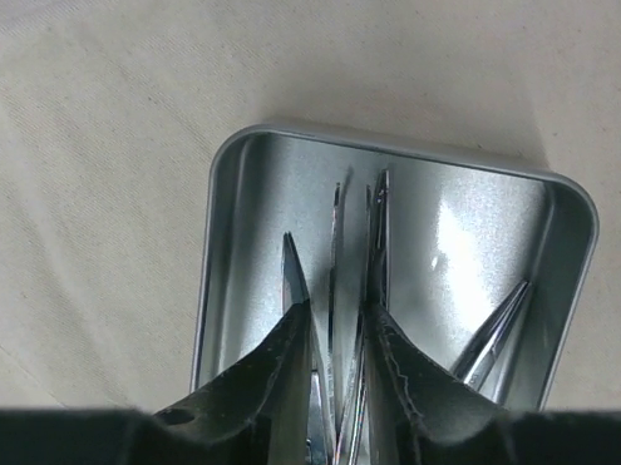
Estimate how far from the lens the tray at (227, 238) is. I need it in cm. Just the number.
15.4
Based on this photo, what's the distance between the tray at (227, 238) and pixel (161, 231) in cm? Just the number.
1.9
I want to know how far pixel (360, 392) is from pixel (15, 161). I need it in cm. Just the number.
11.8
I want to know how far pixel (430, 285) is from the camera. I need it in cm. Just the number.
15.2
What distance separates pixel (338, 219) from the camera in cm? Just the number.
15.0
What's the camera depth reading for pixel (15, 161) in cm? Just the number.
15.4
Find out if pixel (5, 331) is farther than 40 centimeters from the camera
Nope.
